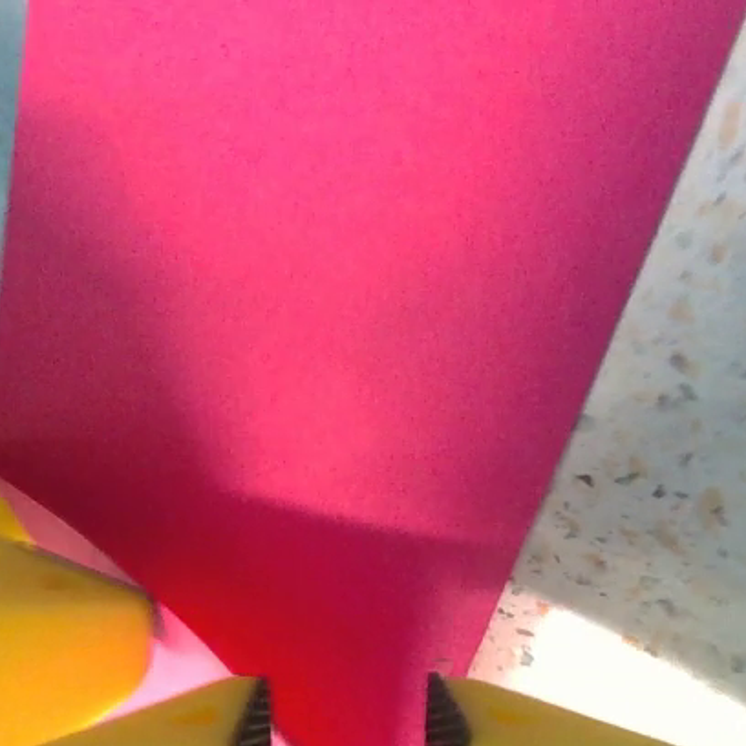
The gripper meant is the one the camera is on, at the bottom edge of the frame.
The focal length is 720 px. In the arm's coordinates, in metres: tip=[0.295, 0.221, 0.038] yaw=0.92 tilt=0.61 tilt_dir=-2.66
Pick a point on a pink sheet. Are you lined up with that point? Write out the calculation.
Pink sheet: pixel (326, 242)
Spot straight below the gripper: (442, 627)
Offset right in the picture ≈ -0.019 m
Offset up in the picture ≈ 0.061 m
Picture right, in the arm's axes = (cos(yaw), sin(yaw)) = (cos(0.92), sin(0.92)) = (0.606, 0.796)
Picture up, in the arm's axes = (-sin(yaw), cos(yaw)) = (-0.796, 0.606)
Move = offset right · picture right + offset up · picture up = -0.019 · (0.606, 0.796) + 0.061 · (-0.796, 0.606) = (-0.060, 0.022) m
New position = tip + move = (0.295, 0.221) + (-0.060, 0.022) = (0.235, 0.243) m
Length of the move = √((-0.060)² + 0.022²) = 0.064 m
Lined up (within 0.02 m)? 0.064 ≥ 0.02, so no
